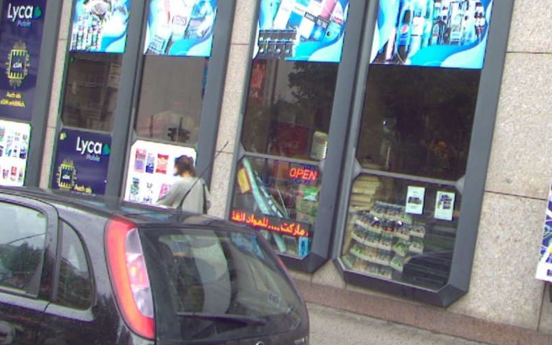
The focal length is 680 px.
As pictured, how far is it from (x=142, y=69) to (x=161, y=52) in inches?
18.2

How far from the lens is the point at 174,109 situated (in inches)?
456

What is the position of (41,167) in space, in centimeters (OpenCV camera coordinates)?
(-415, -7, 1236)

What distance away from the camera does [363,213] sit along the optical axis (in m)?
8.63

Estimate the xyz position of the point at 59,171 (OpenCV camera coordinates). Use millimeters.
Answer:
(-3682, 3, 11840)

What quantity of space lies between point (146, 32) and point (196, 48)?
1.08 metres

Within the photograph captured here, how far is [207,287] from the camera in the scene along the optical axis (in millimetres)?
3681

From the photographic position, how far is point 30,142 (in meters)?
12.4

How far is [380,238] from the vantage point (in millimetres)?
8177

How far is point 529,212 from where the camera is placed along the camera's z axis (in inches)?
283

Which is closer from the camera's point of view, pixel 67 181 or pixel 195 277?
pixel 195 277

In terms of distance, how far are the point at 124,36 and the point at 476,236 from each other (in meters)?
6.52

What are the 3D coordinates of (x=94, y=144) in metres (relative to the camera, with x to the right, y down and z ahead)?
(-2.97, -0.44, 11.40)

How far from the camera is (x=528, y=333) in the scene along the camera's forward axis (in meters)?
7.08

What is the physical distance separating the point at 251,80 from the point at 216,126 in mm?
838

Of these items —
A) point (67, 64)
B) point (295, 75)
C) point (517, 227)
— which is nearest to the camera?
point (517, 227)

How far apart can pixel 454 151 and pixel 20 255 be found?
47.8 ft

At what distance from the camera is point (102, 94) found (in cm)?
1258

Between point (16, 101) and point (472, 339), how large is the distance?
920 centimetres

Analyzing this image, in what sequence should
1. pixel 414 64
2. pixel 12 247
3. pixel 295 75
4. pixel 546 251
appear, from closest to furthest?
1. pixel 12 247
2. pixel 546 251
3. pixel 414 64
4. pixel 295 75

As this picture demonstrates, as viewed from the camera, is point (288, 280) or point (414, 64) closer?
point (288, 280)

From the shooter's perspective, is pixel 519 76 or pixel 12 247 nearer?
pixel 12 247

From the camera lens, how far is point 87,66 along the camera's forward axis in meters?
12.2
